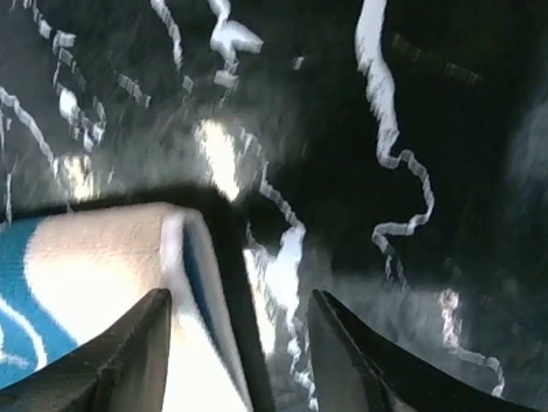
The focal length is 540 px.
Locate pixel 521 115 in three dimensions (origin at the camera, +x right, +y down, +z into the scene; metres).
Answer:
(0.060, -0.022, 0.135)

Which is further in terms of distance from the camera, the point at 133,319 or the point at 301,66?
the point at 301,66

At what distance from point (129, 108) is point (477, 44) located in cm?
9.6

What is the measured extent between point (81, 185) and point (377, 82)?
0.323 ft

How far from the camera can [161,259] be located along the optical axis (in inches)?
5.87

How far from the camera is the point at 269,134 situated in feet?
0.498

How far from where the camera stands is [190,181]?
0.162m

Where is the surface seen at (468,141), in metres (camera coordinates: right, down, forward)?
(0.049, -0.016, 0.140)

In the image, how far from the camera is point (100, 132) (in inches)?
6.46

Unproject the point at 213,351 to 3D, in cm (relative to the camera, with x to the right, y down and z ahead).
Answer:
(-1.8, 4.4, 16.0)

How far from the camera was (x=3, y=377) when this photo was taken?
20.0 centimetres

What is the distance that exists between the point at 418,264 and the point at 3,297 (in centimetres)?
12.9

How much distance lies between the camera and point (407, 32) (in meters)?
0.135

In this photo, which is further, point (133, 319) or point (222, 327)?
point (222, 327)

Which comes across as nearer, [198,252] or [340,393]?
[340,393]

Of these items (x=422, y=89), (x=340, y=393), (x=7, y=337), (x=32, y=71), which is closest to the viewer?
(x=340, y=393)

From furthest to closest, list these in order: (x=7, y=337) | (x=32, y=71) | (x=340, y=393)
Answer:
1. (x=7, y=337)
2. (x=32, y=71)
3. (x=340, y=393)

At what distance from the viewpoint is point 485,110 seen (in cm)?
13.6

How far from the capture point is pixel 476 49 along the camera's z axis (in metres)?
0.133

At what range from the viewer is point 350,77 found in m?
0.141

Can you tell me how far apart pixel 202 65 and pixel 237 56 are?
0.010 m

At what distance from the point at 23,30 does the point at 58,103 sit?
0.023 m

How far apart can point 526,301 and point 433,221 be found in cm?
3.5
